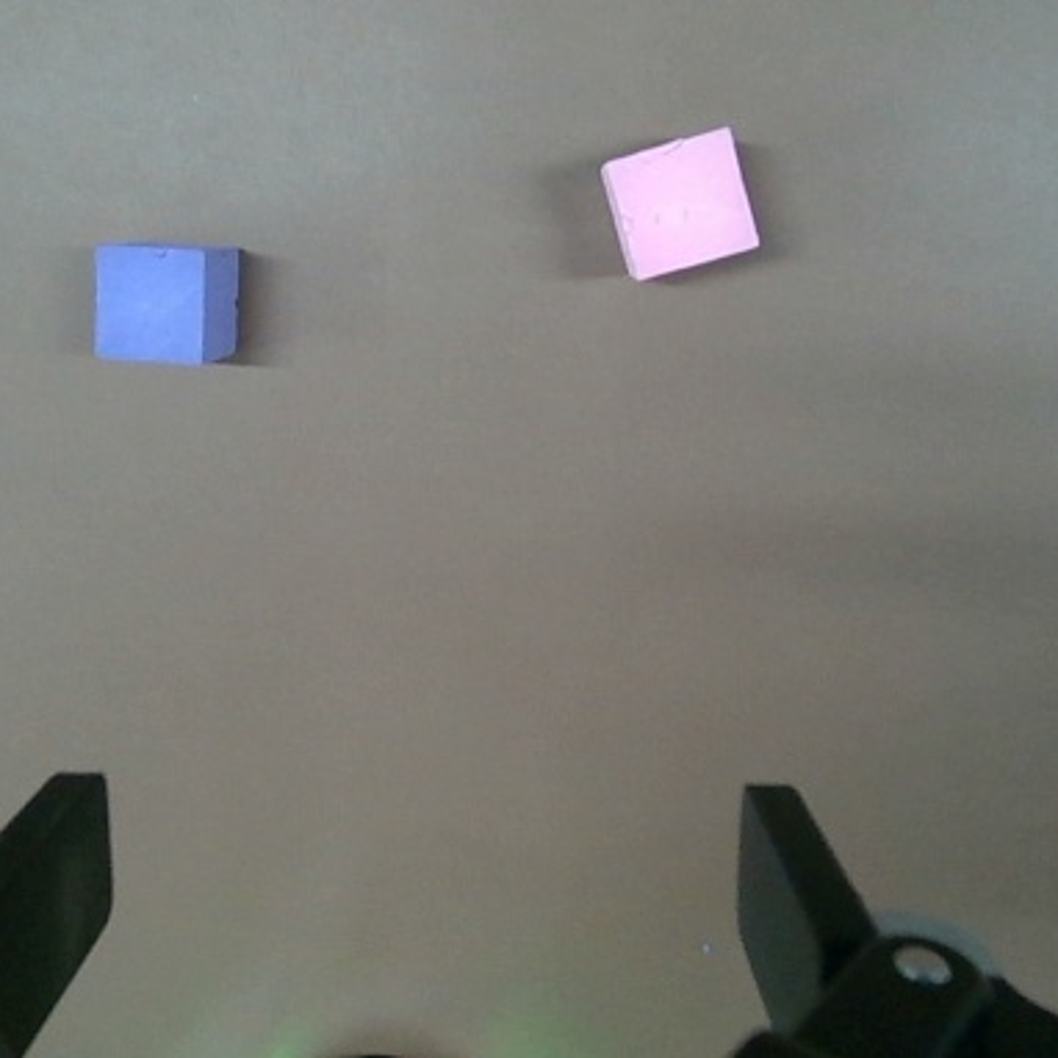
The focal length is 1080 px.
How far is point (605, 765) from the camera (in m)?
0.651
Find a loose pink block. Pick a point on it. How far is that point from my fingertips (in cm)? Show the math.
Where the fingertips would meet: pixel (425, 841), depth: about 16.4 cm
Loose pink block: pixel (682, 203), depth: about 52.3 cm
Ahead = object depth - fingertip depth = 52.3 - 16.4 = 35.9 cm
Right of the fingertips: about 10.3 cm
Down from the fingertips: about -17.5 cm
Distance = sqrt(ahead^2 + right^2 + down^2) = sqrt(35.9^2 + 10.3^2 + (-17.5)^2) = 41.2 cm
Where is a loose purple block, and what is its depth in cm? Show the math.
Location: (164, 300)
Opposite edges: (95, 304), (239, 304)
Apparent size = 239 - 95 = 144 px
Physical size: about 7.5 cm
Depth = focal length * physical size / apparent size = 1080 * 7.5 / 144 = 56.2 cm
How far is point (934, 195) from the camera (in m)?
0.570
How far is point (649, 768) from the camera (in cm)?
65.0
